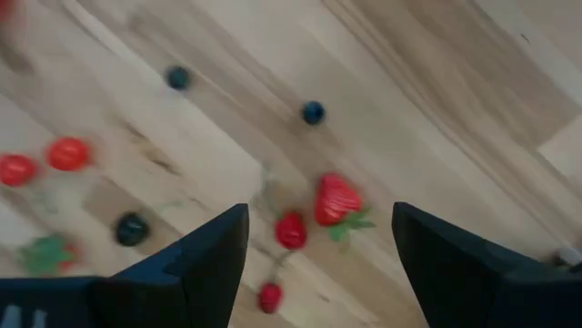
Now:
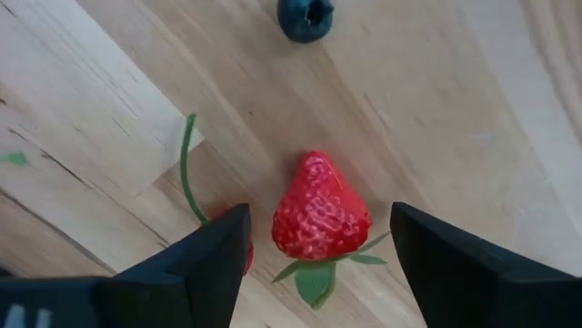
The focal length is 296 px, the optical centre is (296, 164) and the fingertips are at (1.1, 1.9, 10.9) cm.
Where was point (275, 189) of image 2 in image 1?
[313, 196]
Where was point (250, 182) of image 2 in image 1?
[300, 196]
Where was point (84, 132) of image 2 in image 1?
[213, 183]
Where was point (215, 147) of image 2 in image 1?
[279, 180]
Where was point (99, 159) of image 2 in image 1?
[219, 196]
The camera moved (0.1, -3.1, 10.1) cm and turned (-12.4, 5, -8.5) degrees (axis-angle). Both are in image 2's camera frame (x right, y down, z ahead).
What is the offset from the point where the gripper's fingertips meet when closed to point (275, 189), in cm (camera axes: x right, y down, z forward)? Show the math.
In image 1: (313, 196)
Lens distortion: small
With the camera's turn undone = (313, 196) rotated by (12.4, -5, 8.5) degrees = (287, 132)
Parallax in y = 132 − 189 = -57 px
Pixels from centre = 132 − 164 = -32 px
Depth = (focal length × move down − pixels from centre × move ahead) ÷ parallax = (296 × (-3.1) − (-32) × 10.1) ÷ (-57) = (-917.6 − (-323.2)) ÷ (-57) = -594.4 ÷ (-57) = 10.4 cm
Right of the camera = (x − centre x) × depth ÷ focal length = (275 − 296) × 10.4 ÷ 296 = -0.7 cm
Down from the camera = (y − centre y) × depth ÷ focal length = (189 − 164) × 10.4 ÷ 296 = 0.9 cm
From the fingertips = (right, down, depth) − fingertips = (-0.7, 0.9, 10.4) − (1.1, 1.9, 10.9) = (-1.8, -1.0, -0.5) cm
Between the fingers? maybe
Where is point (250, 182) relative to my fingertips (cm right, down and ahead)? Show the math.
In image 1: (300, 196)
Lens distortion: small
With the camera's turn undone = (300, 196) rotated by (12.4, -5, 8.5) degrees = (274, 130)
Parallax in y = 130 − 182 = -52 px
Pixels from centre = 130 − 164 = -34 px
Depth = (focal length × move down − pixels from centre × move ahead) ÷ parallax = (296 × (-3.1) − (-34) × 10.1) ÷ (-52) = (-917.6 − (-343.4)) ÷ (-52) = -574.2 ÷ (-52) = 11.0 cm
Right of the camera = (x − centre x) × depth ÷ focal length = (250 − 296) × 11.0 ÷ 296 = -1.7 cm
Down from the camera = (y − centre y) × depth ÷ focal length = (182 − 164) × 11.0 ÷ 296 = 0.7 cm
From the fingertips = (right, down, depth) − fingertips = (-1.7, 0.7, 11.0) − (1.1, 1.9, 10.9) = (-2.8, -1.2, 0.1) cm
Between the fingers? maybe
